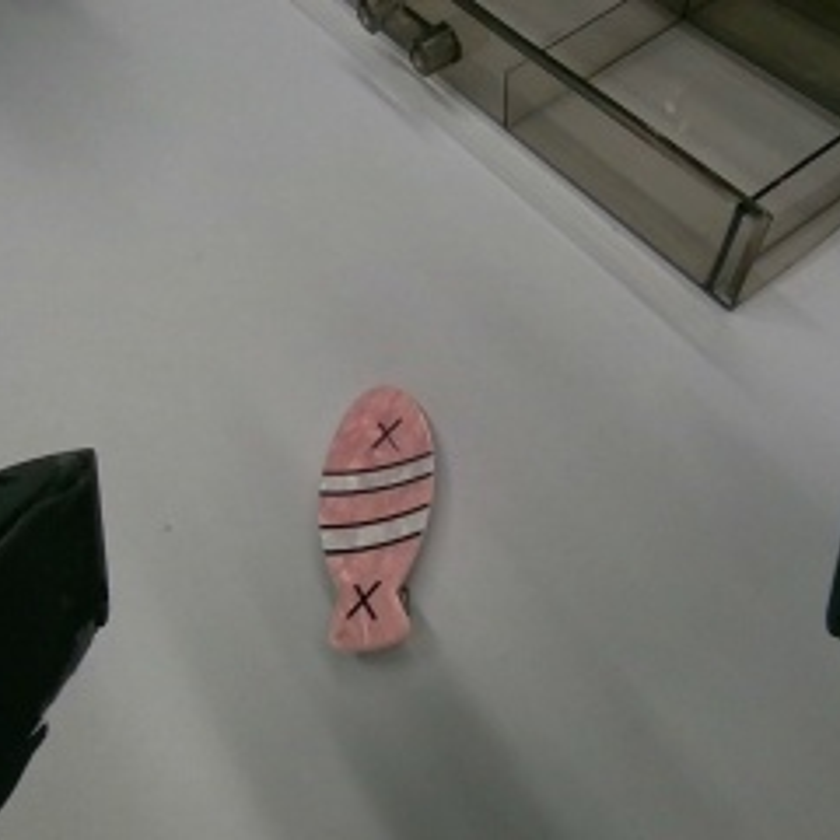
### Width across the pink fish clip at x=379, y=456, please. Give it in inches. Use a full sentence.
Edge to edge, the pink fish clip at x=379, y=456 spans 0.8 inches.

